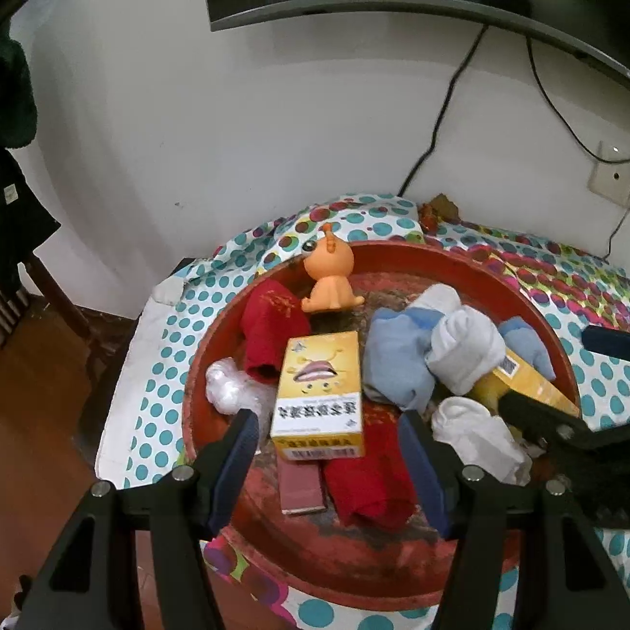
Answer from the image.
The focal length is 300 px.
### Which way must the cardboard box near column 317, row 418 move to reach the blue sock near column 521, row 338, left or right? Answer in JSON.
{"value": "right"}

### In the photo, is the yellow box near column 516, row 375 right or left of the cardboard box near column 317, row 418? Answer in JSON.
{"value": "right"}

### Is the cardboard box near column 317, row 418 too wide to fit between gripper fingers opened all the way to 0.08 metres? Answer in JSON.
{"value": false}

